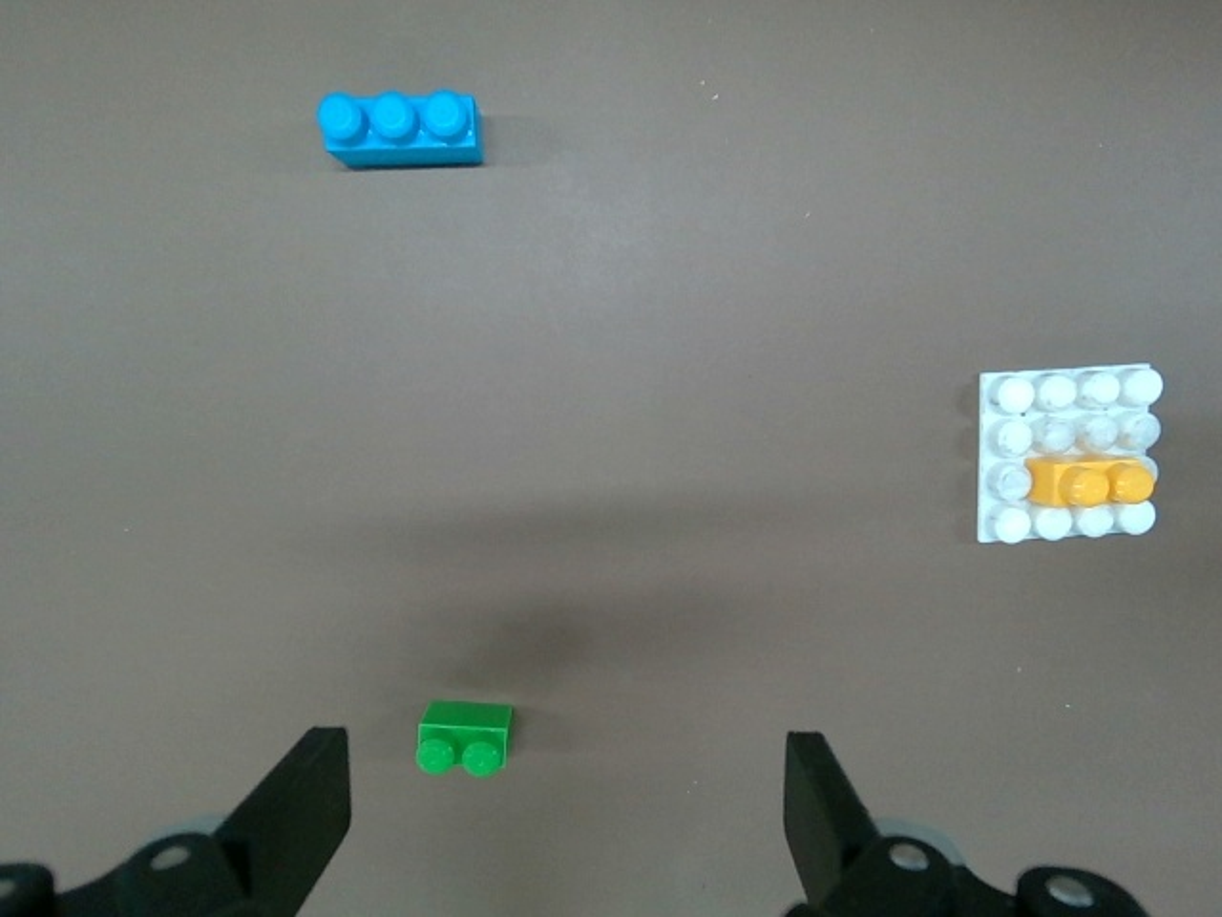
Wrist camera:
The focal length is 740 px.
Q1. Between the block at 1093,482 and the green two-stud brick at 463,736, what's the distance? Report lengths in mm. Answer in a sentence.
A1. The block at 1093,482 and the green two-stud brick at 463,736 sit about 468 mm from each other.

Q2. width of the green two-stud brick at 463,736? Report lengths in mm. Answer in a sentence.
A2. The span of the green two-stud brick at 463,736 from edge to edge is 66 mm.

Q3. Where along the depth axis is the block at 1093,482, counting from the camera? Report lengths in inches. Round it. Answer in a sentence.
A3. The block at 1093,482 appears at a camera distance of 20 in.

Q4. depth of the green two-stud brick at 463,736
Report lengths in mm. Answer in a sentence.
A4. The green two-stud brick at 463,736 sits 521 mm from the camera.

